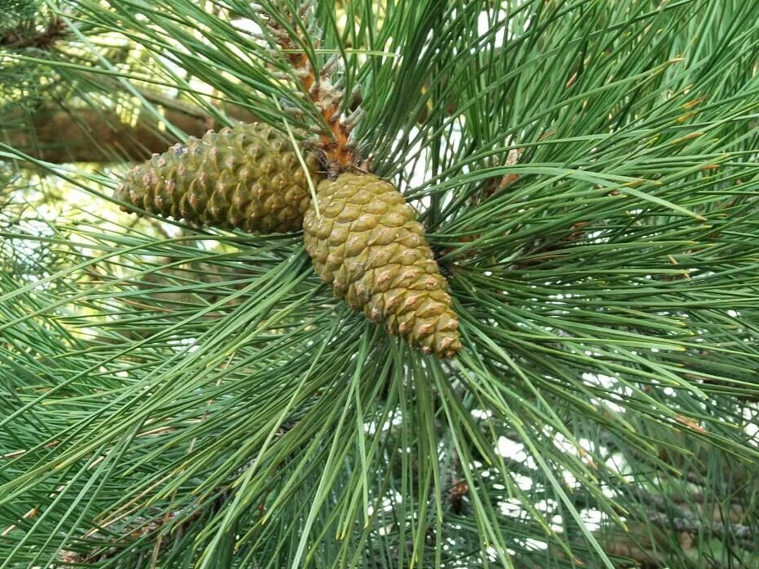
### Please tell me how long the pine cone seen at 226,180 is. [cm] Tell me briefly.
Somewhere around 8.8 cm.

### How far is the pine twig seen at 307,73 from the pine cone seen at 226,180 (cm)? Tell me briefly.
The distance is about 6.1 cm.

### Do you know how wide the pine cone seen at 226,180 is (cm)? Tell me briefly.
Probably around 4.2 cm.

